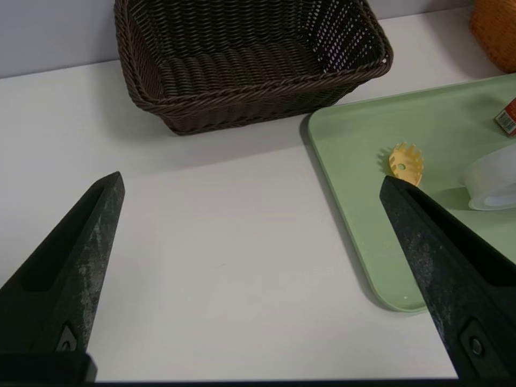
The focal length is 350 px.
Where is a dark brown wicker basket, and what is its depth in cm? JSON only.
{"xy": [235, 62], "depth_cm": 50.4}
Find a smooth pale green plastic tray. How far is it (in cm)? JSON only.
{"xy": [438, 119], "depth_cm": 46.6}
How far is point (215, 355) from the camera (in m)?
0.337
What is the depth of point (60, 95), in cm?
48.8
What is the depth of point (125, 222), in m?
0.400
